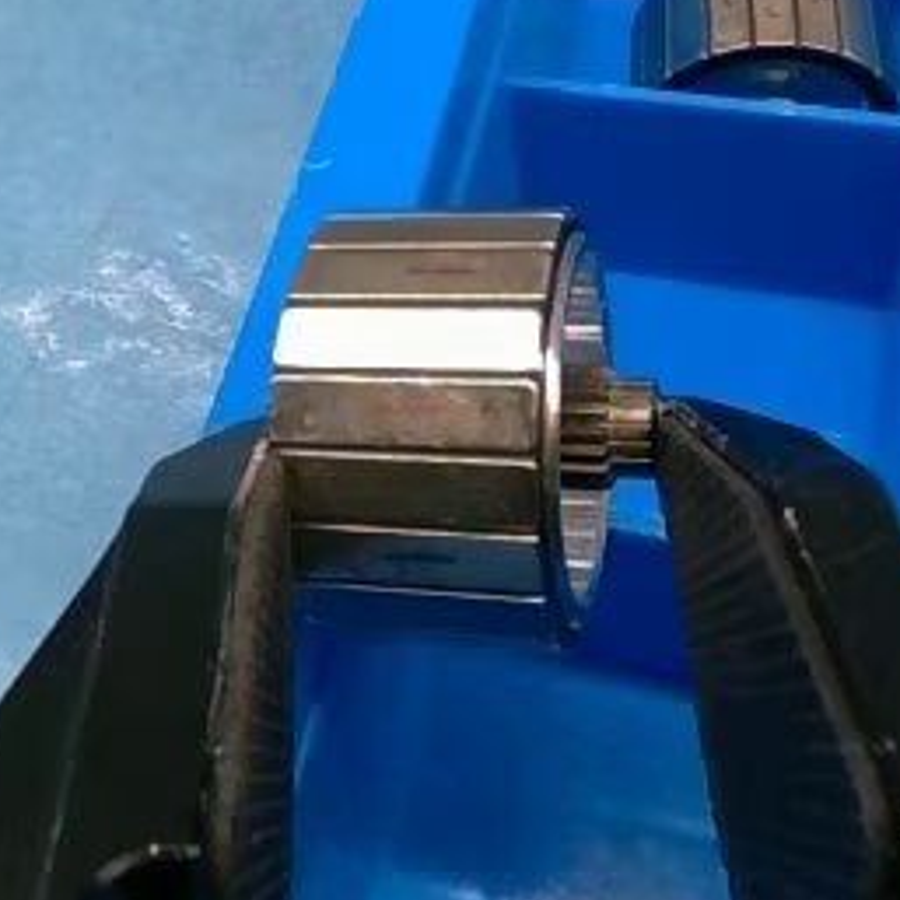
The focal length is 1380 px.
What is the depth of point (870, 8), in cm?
17.3
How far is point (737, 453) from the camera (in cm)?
8.6
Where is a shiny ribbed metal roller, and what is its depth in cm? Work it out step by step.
Location: (450, 421)
Edge pixels: (423, 590), (498, 215)
Size in pixels = sqrt((498 - 423)**2 + (590 - 215)**2) = 382 px
True size ~ 2.8 cm
Depth = focal length * true size / size in pixels = 1380 * 2.8 / 382 = 10.1 cm
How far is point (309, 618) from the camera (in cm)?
10.2
